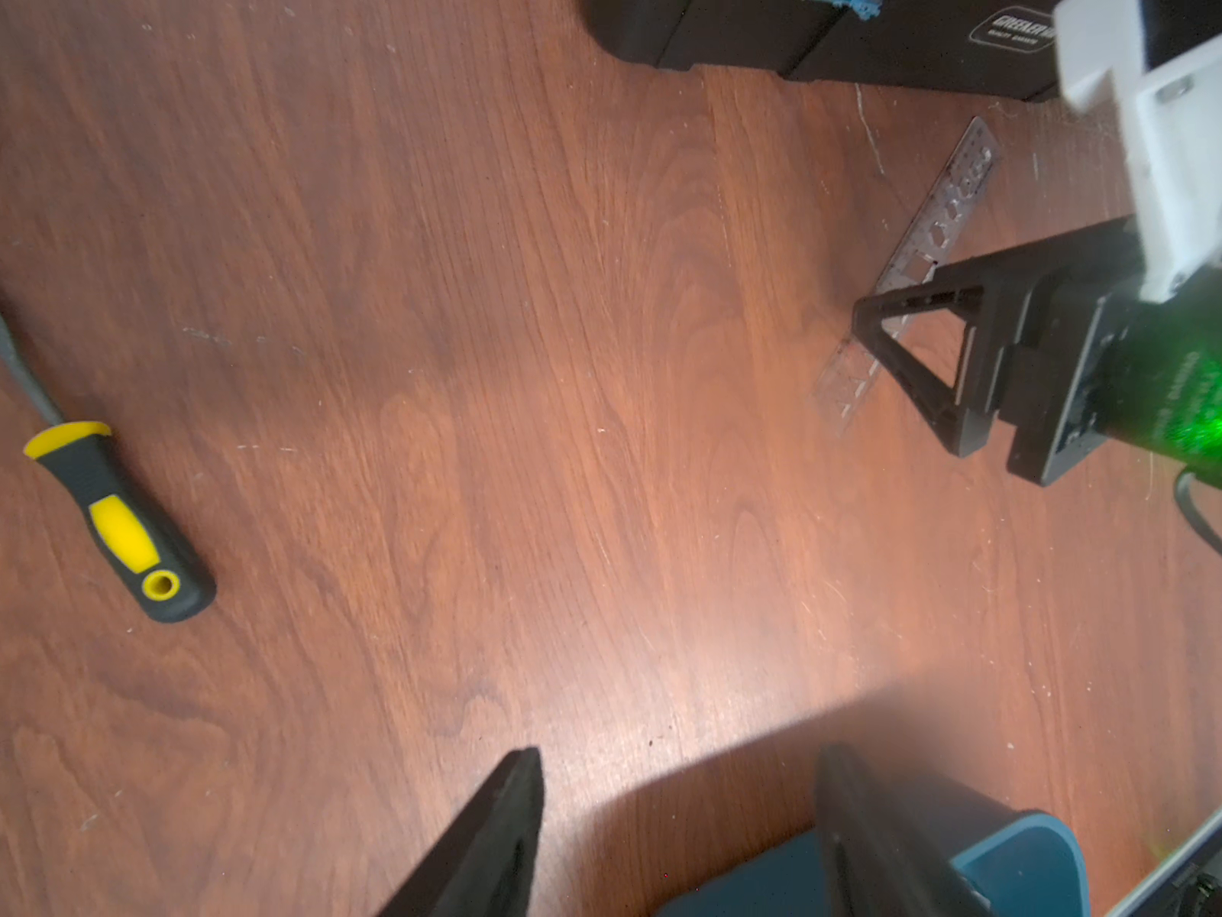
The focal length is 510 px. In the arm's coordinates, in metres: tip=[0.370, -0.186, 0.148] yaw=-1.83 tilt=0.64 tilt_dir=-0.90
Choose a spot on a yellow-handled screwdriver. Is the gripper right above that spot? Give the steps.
Yellow-handled screwdriver: pixel (121, 516)
Where the gripper would land: (559, 600)
Offset right in the picture ≈ -0.132 m
Offset up in the picture ≈ 0.037 m
Picture right, in the arm's axes = (cos(yaw), sin(yaw)) = (cos(-1.83), sin(-1.83)) = (-0.256, -0.967)
Picture up, in the arm's axes = (-sin(yaw), cos(yaw)) = (0.967, -0.256)
Move = offset right · picture right + offset up · picture up = -0.132 · (-0.256, -0.967) + 0.037 · (0.967, -0.256) = (0.070, 0.118) m
Goal = tip + move = (0.370, -0.186) + (0.070, 0.118) = (0.440, -0.068) m
Length of the move = √(0.070² + 0.118²) = 0.137 m
Lined up (within 0.02 m)? 0.137 ≥ 0.02, so no
